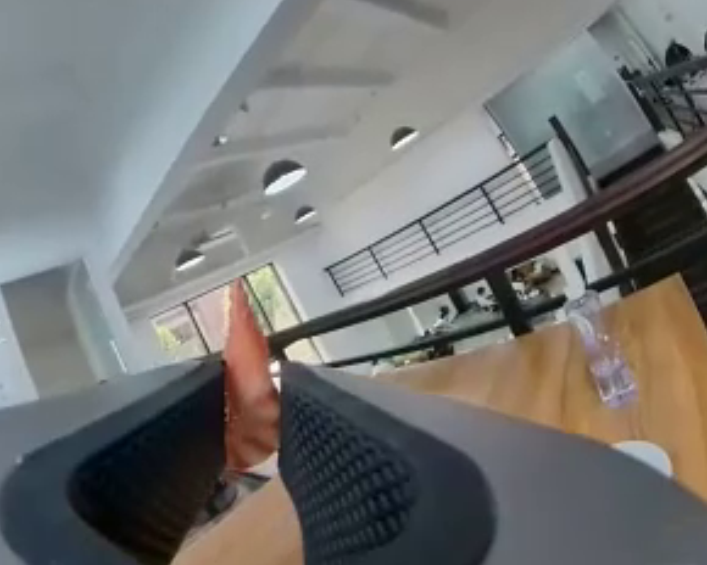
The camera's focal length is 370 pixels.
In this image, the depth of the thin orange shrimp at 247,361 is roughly 0.1 m.
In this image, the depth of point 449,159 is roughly 6.5 m.
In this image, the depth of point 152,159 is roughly 1.9 m.
